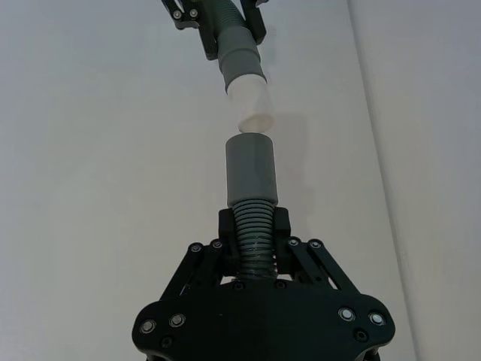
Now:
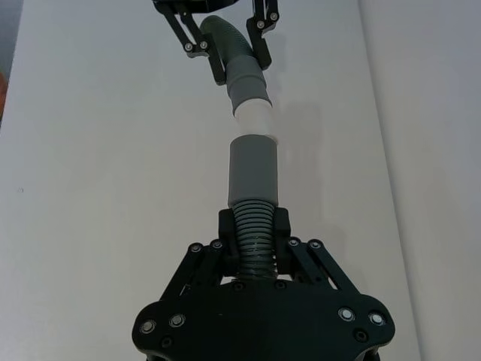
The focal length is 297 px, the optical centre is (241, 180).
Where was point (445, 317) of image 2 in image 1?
[442, 315]
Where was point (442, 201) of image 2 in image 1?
[436, 197]
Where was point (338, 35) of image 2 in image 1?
[328, 33]
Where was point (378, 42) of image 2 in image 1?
[367, 40]
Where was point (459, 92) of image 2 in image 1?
[451, 85]
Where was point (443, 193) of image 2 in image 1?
[436, 188]
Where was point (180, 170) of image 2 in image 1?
[167, 164]
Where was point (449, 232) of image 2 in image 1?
[444, 227]
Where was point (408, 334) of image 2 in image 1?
[404, 335]
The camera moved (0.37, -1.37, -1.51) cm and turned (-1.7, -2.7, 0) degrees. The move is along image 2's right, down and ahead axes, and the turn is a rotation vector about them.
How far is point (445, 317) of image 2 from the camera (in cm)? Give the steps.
In image 1: (442, 315)
Lens distortion: small
Corrected for the turn = (442, 315) rotated by (1.7, 2.7, 0) degrees = (460, 309)
Parallax in x = 460 − 445 = 15 px
Pixels from centre = 460 − 241 = 219 px
Depth = (focal length × move right − pixels from centre × move ahead) / parallax = (297 × 0.37 − 219 × (-1.51)) / 15 = (109.89 − (-330.69)) / 15 = 440.58 / 15 = 29.4 cm
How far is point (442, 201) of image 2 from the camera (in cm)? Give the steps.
In image 1: (436, 197)
Lens distortion: small
Corrected for the turn = (436, 197) rotated by (1.7, 2.7, 0) degrees = (456, 189)
Parallax in x = 456 − 442 = 14 px
Pixels from centre = 456 − 241 = 215 px
Depth = (focal length × move right − pixels from centre × move ahead) / parallax = (297 × 0.37 − 215 × (-1.51)) / 14 = (109.89 − (-324.65)) / 14 = 434.54 / 14 = 31.0 cm
